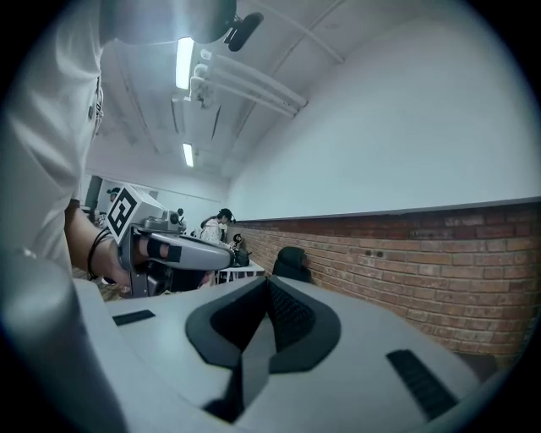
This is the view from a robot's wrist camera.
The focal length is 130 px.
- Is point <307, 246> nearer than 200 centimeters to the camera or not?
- Yes.
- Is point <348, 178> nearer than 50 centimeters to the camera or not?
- No.
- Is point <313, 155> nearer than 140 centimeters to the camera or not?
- Yes.
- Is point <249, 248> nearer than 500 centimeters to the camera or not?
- Yes.
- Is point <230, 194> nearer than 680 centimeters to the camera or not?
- Yes.
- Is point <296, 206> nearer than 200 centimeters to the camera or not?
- Yes.
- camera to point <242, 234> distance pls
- 282.5 centimeters.
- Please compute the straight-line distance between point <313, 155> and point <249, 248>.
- 184.9 centimeters.
